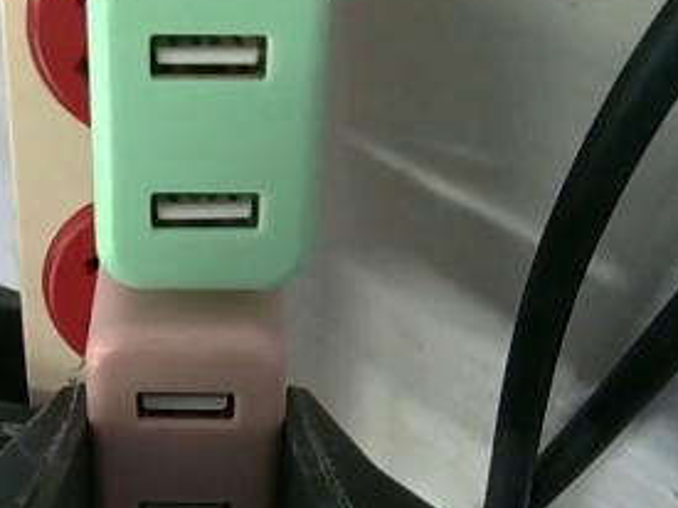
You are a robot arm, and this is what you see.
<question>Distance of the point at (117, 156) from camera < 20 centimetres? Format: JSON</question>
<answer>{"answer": true}</answer>
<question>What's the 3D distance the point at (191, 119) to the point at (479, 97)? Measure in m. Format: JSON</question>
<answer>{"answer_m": 0.066}</answer>
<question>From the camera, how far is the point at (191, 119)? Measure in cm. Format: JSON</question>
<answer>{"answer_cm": 10.6}</answer>
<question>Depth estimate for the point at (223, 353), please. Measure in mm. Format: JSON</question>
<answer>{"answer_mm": 118}</answer>
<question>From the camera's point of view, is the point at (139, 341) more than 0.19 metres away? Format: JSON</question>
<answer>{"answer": false}</answer>
